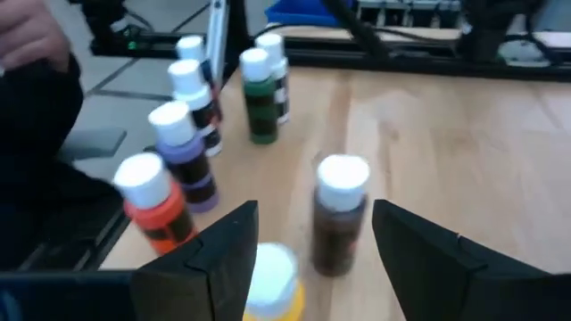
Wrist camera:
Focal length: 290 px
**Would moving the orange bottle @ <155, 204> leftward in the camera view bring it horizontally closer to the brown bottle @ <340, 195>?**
no

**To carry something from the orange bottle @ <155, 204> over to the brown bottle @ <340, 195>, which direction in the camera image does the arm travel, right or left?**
right

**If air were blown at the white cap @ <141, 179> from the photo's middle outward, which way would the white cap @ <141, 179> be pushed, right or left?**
left

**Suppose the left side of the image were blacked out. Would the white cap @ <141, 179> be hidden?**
yes

